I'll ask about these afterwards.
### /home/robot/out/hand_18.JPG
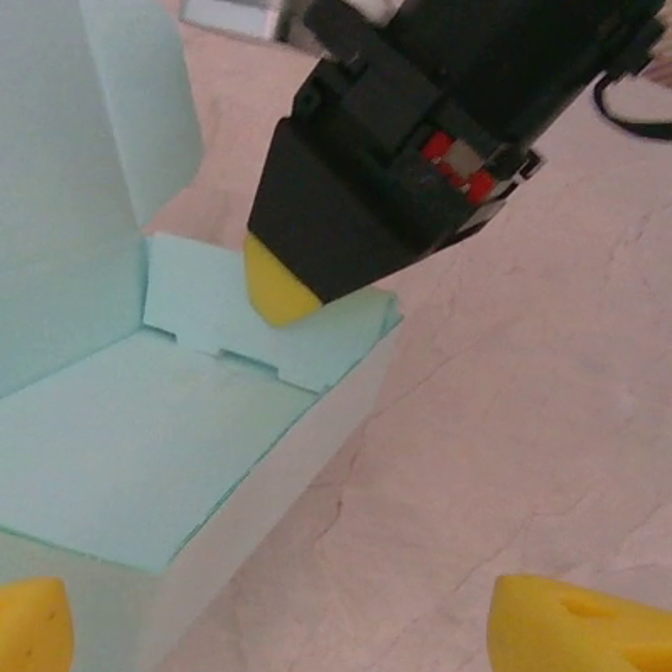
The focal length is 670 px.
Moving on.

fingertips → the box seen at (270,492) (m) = 0.08
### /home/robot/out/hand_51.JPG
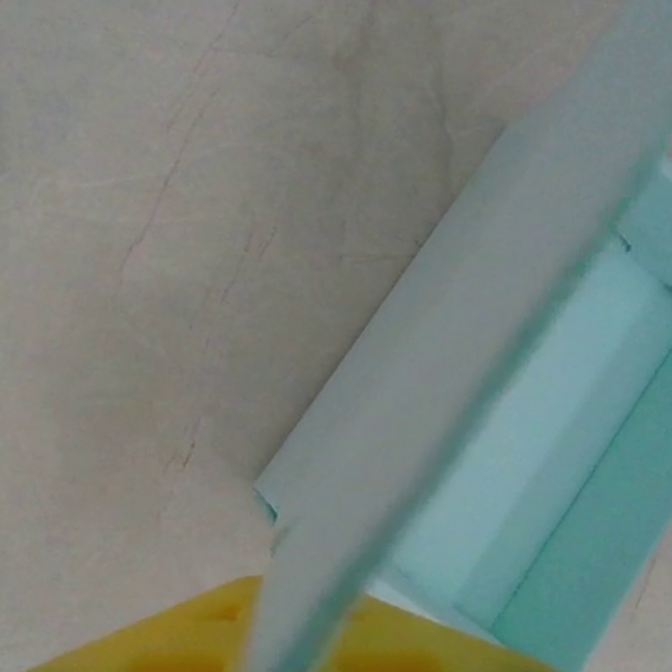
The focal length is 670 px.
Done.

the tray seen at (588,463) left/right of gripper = right
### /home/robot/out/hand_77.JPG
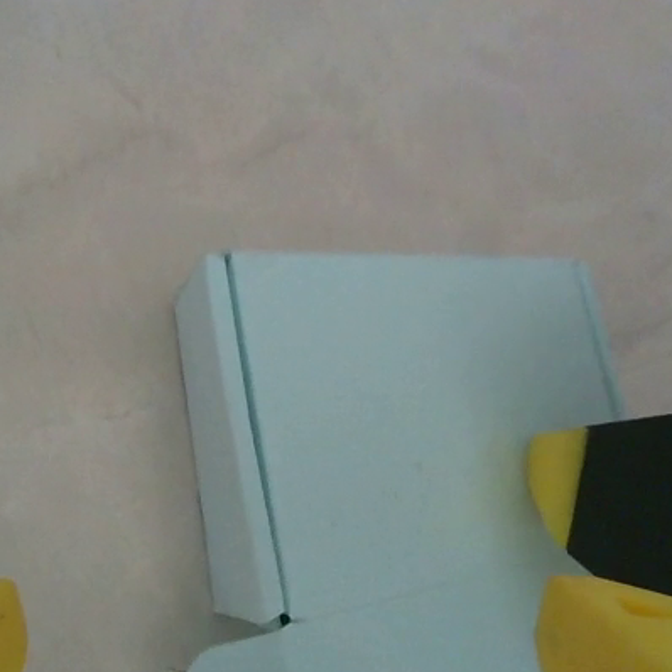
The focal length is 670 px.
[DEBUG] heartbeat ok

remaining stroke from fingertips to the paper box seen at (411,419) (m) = 0.10
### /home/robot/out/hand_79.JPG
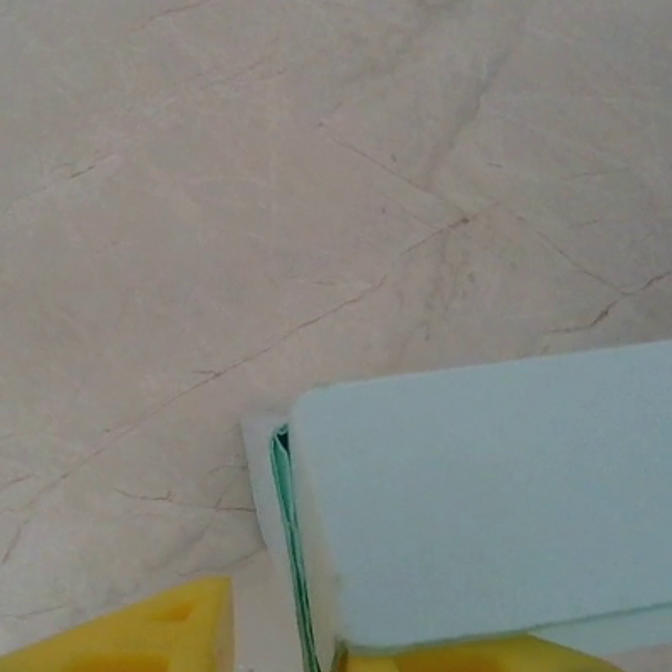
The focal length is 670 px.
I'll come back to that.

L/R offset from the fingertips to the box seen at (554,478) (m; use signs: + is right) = +0.03
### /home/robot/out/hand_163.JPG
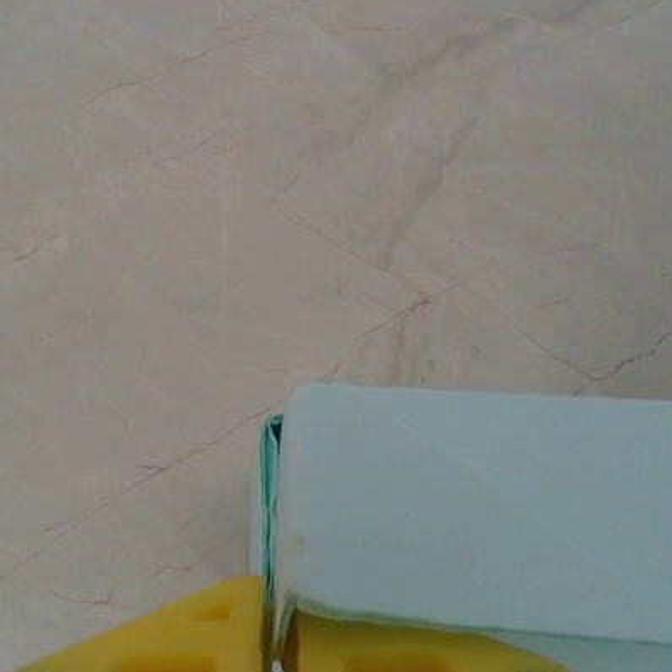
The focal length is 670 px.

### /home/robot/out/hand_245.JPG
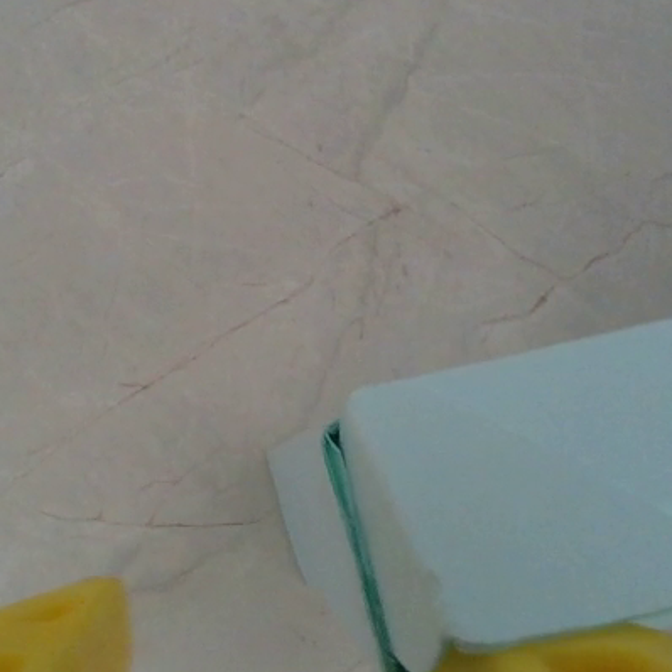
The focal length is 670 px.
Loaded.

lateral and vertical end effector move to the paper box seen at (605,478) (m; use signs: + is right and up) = [+0.04, +0.02]
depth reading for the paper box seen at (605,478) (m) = 0.09
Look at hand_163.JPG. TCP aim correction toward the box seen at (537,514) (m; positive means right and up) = [+0.04, +0.01]
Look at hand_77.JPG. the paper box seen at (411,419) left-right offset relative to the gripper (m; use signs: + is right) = +0.04
